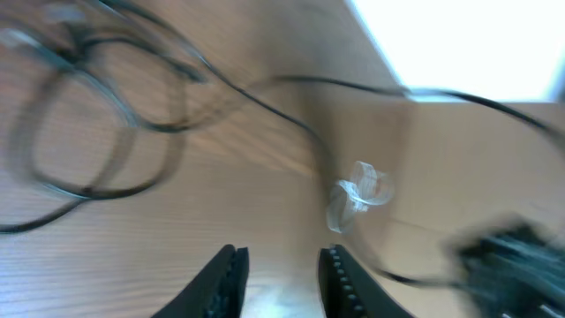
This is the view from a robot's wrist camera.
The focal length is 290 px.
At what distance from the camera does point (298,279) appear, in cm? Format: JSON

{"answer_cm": 52.5}

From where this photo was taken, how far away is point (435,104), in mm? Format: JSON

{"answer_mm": 943}

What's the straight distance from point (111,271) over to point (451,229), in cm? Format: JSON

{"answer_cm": 90.8}

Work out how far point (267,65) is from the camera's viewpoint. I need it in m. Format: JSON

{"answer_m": 0.383}

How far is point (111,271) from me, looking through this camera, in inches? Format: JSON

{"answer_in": 10.1}

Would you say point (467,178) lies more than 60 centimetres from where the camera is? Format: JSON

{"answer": true}

